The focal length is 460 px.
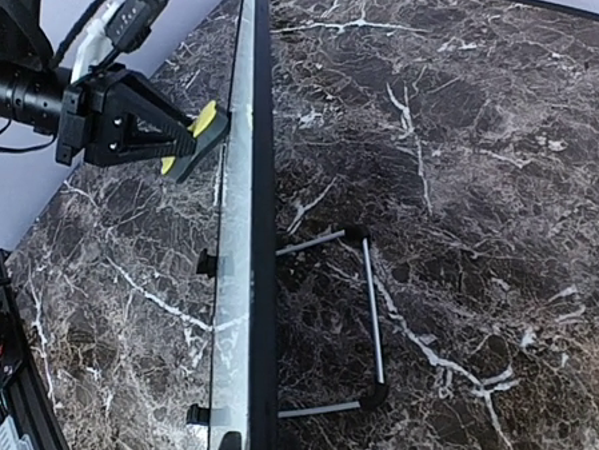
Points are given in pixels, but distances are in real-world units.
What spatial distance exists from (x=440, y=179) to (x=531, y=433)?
0.218 meters

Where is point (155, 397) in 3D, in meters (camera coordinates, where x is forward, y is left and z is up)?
(0.407, 0.137, -0.168)

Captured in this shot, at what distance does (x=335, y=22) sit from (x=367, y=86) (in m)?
0.148

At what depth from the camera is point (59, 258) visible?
2.003ft

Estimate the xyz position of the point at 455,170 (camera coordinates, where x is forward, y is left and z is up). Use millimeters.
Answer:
(379, -135, 46)

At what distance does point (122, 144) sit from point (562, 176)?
1.152 ft

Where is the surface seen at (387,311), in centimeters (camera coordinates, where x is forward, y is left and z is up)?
(34.8, -6.9, -6.7)

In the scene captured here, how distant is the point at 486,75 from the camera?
40.9 centimetres

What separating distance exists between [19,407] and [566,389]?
1.998 ft

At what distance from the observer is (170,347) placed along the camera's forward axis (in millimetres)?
430

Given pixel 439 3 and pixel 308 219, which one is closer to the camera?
pixel 308 219

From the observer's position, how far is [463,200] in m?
0.361

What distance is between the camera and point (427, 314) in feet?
1.086

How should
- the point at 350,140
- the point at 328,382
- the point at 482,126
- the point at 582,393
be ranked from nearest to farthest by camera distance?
the point at 582,393 → the point at 328,382 → the point at 482,126 → the point at 350,140

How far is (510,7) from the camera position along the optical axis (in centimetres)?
43.6

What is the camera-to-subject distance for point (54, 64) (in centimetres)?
31.4

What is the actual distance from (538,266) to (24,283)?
0.693m

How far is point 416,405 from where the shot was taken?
30.1cm

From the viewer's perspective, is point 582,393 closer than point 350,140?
Yes

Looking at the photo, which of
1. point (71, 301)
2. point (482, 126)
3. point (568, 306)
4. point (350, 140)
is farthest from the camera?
point (71, 301)

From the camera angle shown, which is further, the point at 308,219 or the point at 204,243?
the point at 204,243

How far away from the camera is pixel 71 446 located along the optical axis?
1.382 feet

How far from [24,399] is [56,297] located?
15.1 centimetres
